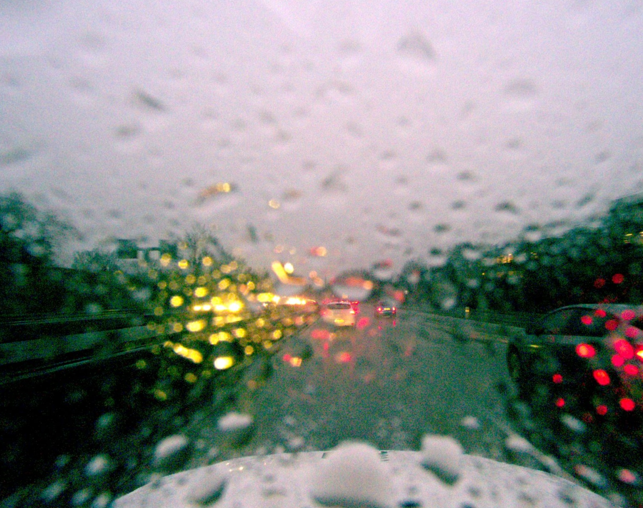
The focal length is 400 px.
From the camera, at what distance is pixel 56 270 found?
1674 inches

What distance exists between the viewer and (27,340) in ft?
14.5

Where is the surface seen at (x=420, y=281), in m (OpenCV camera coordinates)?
(15.58, 4.24, 62.00)

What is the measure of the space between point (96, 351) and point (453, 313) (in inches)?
1141

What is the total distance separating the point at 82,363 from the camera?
520 cm

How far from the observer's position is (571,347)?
17.1 feet

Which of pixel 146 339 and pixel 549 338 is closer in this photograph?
pixel 549 338

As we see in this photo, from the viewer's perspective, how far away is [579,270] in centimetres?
3893

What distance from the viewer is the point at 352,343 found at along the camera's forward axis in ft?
62.6

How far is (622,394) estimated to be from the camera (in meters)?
4.11

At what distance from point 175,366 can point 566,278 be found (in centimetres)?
4369

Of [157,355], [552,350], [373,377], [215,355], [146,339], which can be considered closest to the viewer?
[552,350]

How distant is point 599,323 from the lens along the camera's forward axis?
4819 mm

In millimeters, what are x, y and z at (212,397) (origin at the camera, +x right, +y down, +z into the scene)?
(-1786, 2335, 6528)

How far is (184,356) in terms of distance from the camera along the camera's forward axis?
8994mm

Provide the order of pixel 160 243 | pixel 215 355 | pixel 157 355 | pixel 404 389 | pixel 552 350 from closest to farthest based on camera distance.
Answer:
pixel 552 350 → pixel 404 389 → pixel 157 355 → pixel 215 355 → pixel 160 243

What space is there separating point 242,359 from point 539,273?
45100 millimetres

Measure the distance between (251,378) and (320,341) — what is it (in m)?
11.5

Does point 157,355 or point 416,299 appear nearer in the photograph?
point 157,355

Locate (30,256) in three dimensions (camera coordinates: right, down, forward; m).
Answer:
(-31.45, 0.50, 46.14)

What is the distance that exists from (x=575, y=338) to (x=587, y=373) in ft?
1.70

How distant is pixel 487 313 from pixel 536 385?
31887mm

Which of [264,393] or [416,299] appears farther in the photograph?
[416,299]
